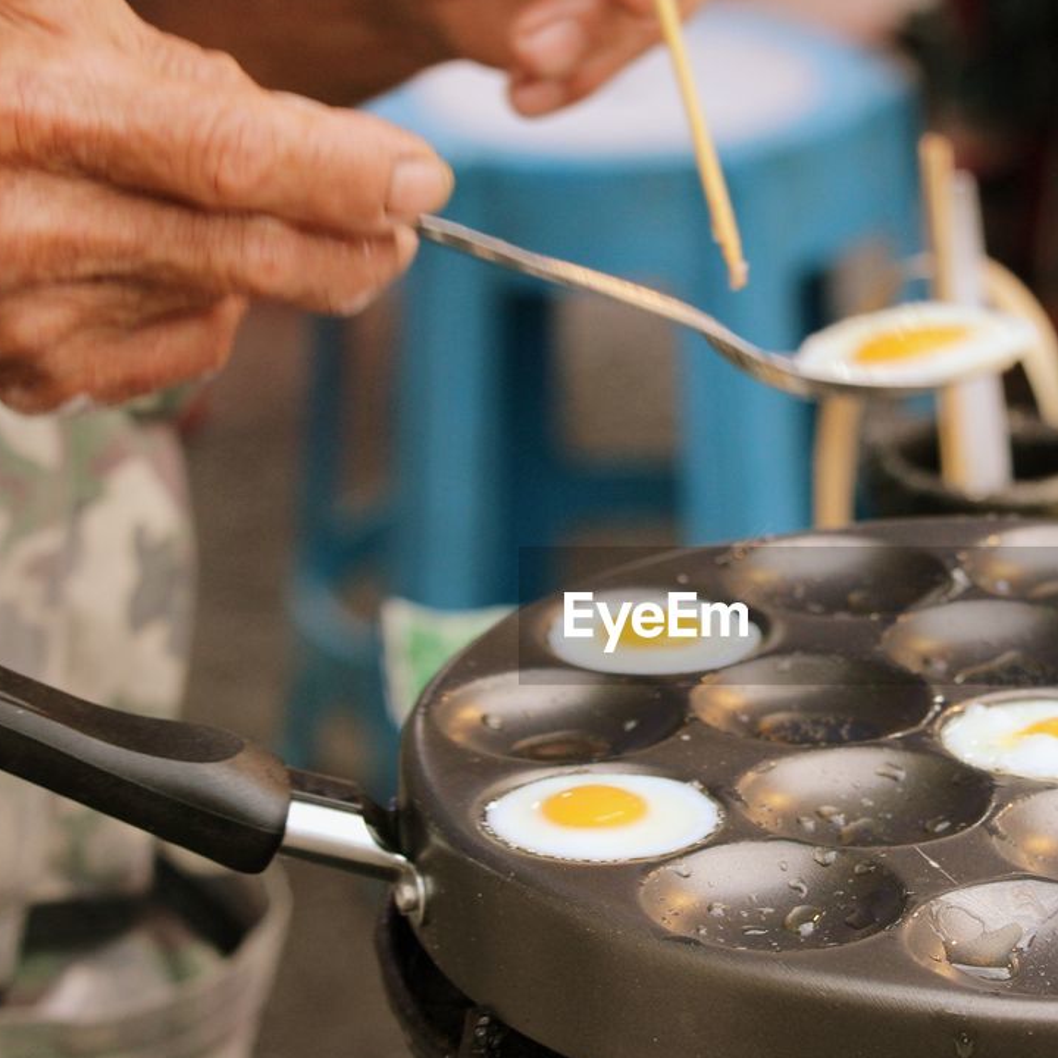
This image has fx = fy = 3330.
**quick q: point <265, 213> farther from cam than the quail egg on spoon @ <916, 344>? Write 1 for yes and 0 for no.**
0

**Tell me the distance from the viewpoint to the metal spoon @ <742, 350>.**
57.8 cm.

**For the wooden skewer @ <961, 284> and point <1016, 717>, which is farther from the camera?**
The wooden skewer @ <961, 284>.

**Tell me the distance from the viewpoint to the small dark pot.**
69.5 cm.

**Find the distance between point <569, 1021> and the camera.**
46.4 cm.

